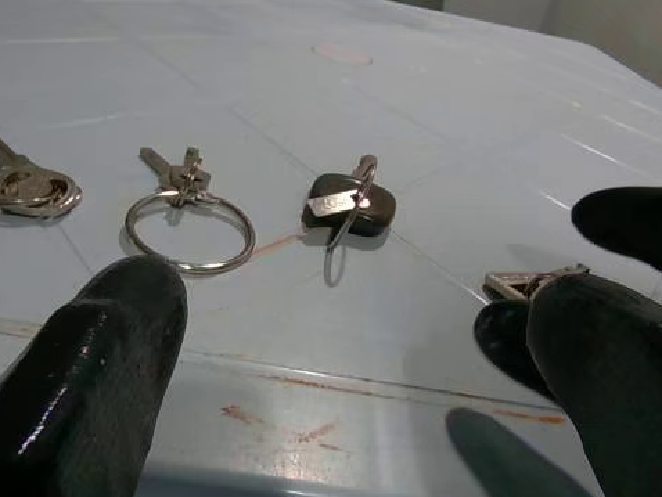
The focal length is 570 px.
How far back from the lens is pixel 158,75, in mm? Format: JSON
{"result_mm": 317}

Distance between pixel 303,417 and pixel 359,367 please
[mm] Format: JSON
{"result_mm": 25}

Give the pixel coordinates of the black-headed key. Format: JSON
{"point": [346, 205]}

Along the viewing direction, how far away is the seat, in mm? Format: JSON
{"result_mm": null}

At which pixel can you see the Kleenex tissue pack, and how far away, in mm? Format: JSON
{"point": null, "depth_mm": null}

